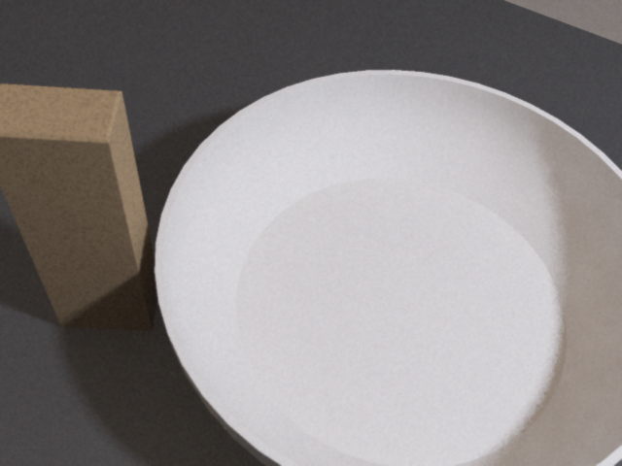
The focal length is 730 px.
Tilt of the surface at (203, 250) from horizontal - 50 degrees
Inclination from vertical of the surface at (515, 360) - 90 degrees
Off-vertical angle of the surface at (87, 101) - 90 degrees
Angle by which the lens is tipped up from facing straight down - 37 degrees
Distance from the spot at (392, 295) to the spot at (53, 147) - 137 millimetres
